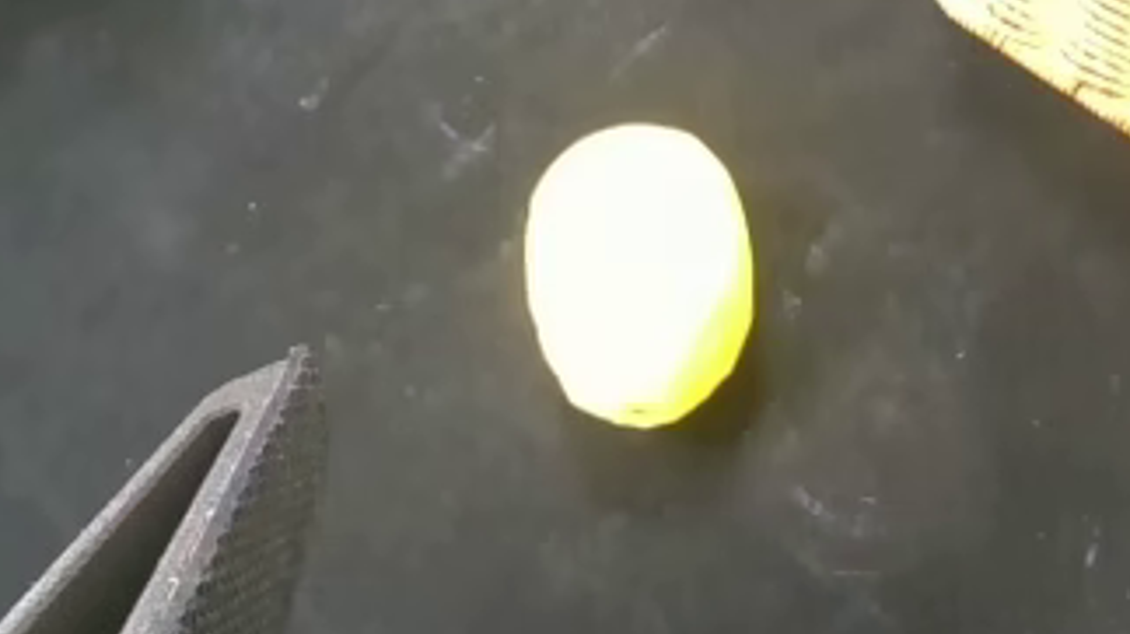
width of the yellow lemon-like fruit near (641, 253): 5.9 cm.
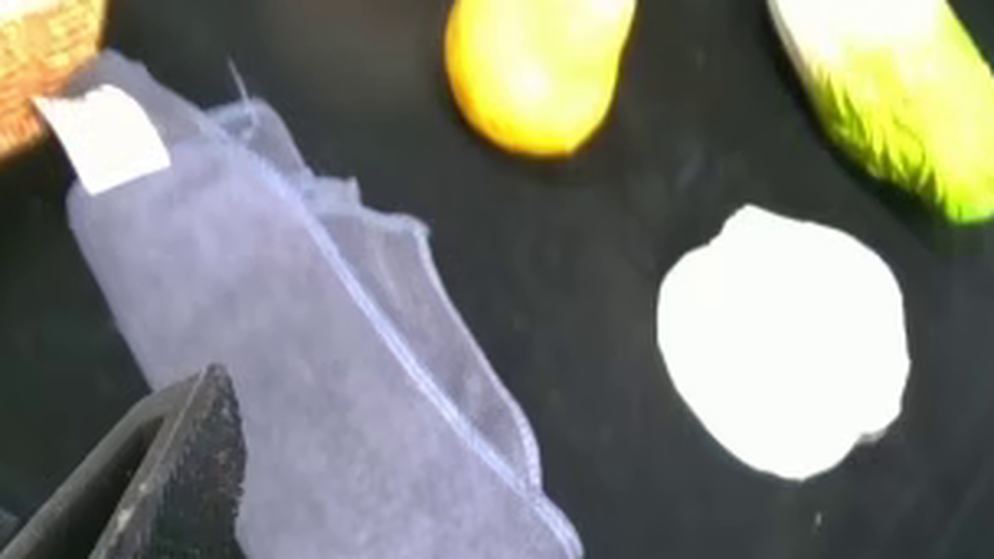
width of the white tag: 2.5 cm.
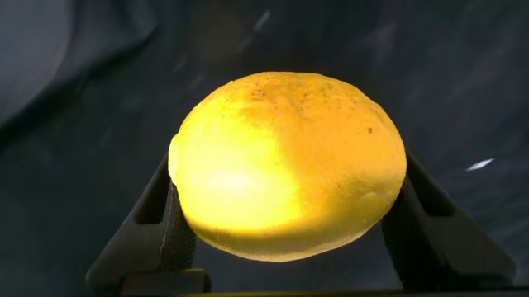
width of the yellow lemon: 6.9 cm.
